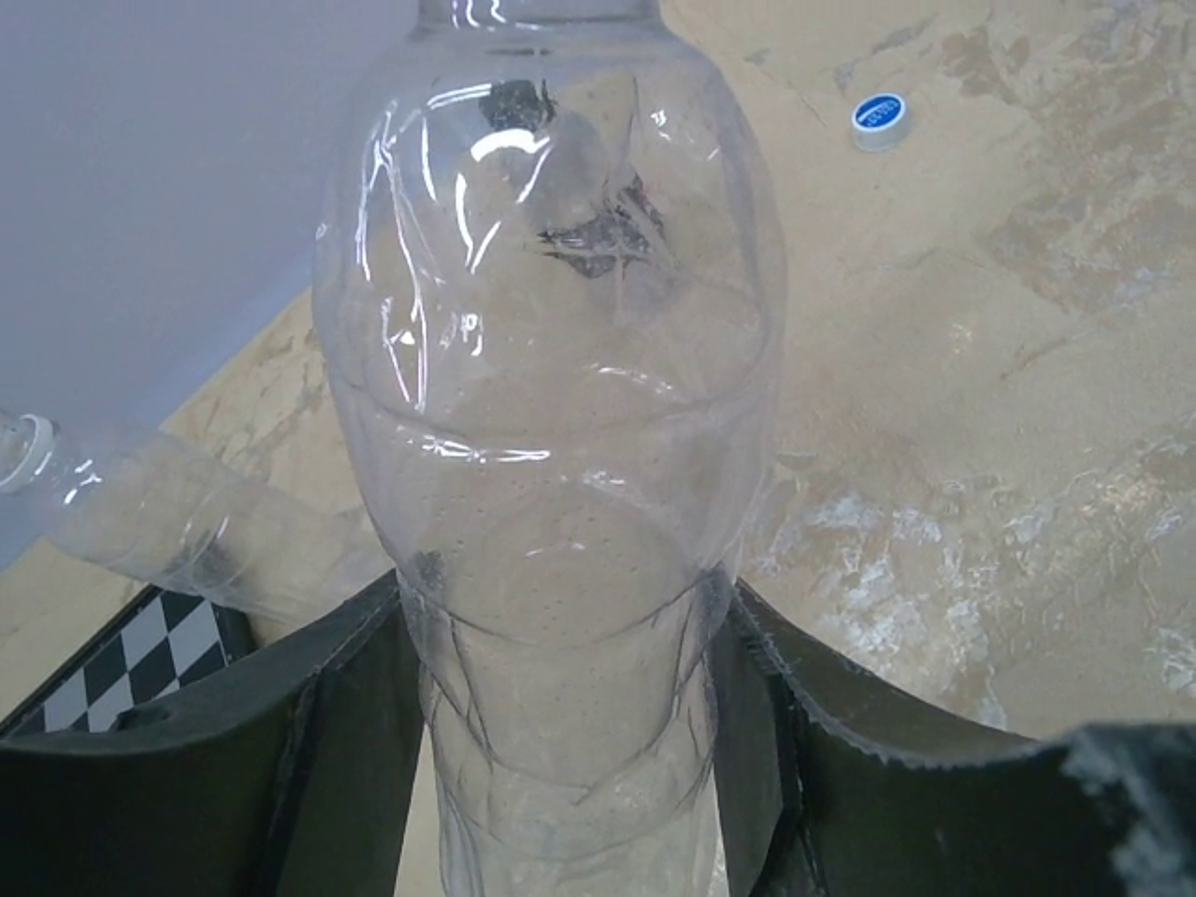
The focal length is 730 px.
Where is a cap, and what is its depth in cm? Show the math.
Position in the image: (882, 122)
Endpoints: (853, 122), (911, 122)
Span in pixels = 911 - 853 = 58 px
Physical span: about 3.1 cm
Depth = focal length * physical span / span in pixels = 730 * 3.1 / 58 = 39.0 cm
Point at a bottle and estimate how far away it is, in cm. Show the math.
Position in the image: (131, 499)
Endpoints: (162, 585), (205, 454)
Span in pixels = sqrt((205 - 162)^2 + (585 - 454)^2) = 138 px
Physical span: about 6.2 cm
Depth = focal length * physical span / span in pixels = 730 * 6.2 / 138 = 32.8 cm
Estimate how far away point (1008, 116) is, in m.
0.388
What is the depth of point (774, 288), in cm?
40.3
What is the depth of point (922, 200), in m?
0.386
